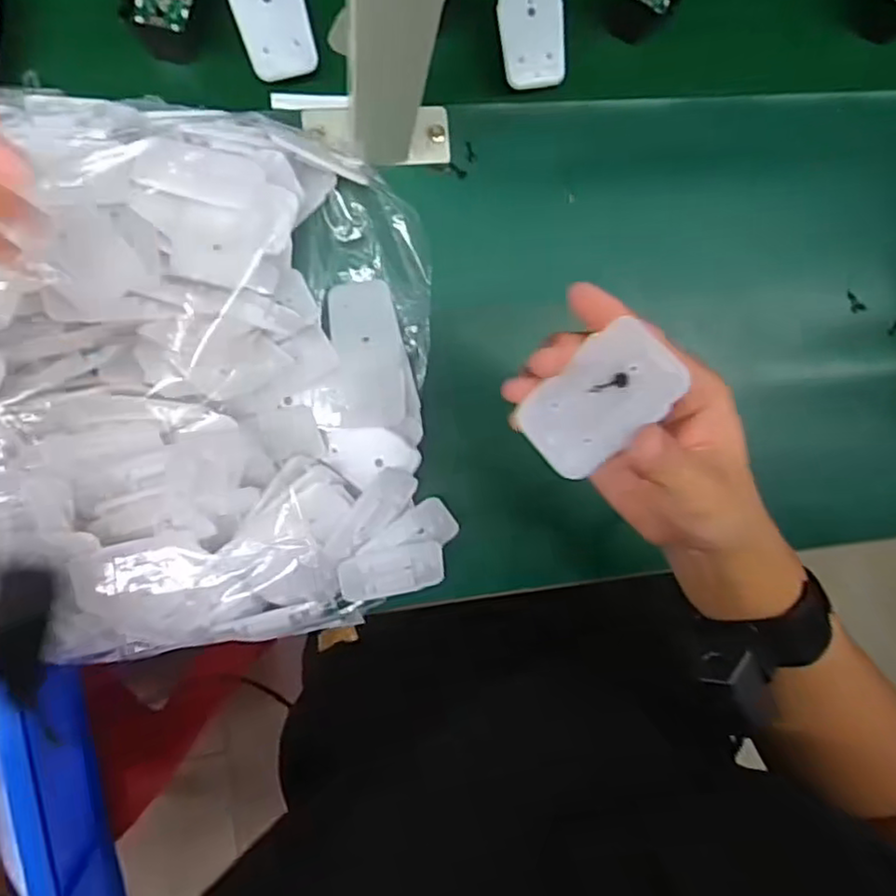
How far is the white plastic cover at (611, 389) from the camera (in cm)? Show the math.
Edge pixels: (541, 457), (664, 340)
True size: about 7.3 cm
Apparent size = sqrt((664 - 541)^2 + (457 - 340)^2) = 170 px
Focal length: about 660 px
Depth = focal length * true size / apparent size = 660 * 7.3 / 170 = 28.3 cm
